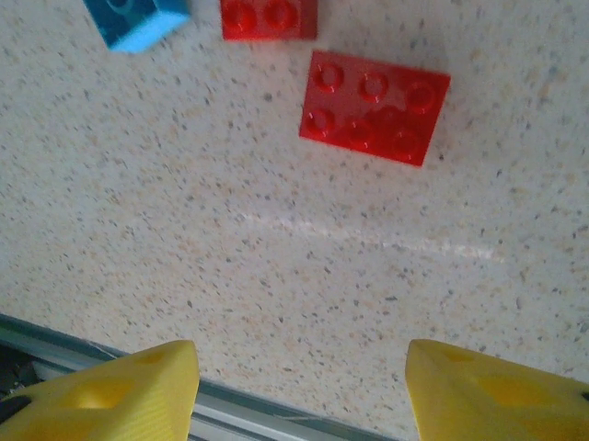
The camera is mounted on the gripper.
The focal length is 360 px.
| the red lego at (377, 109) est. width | 3 cm |
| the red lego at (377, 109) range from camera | 12 cm |
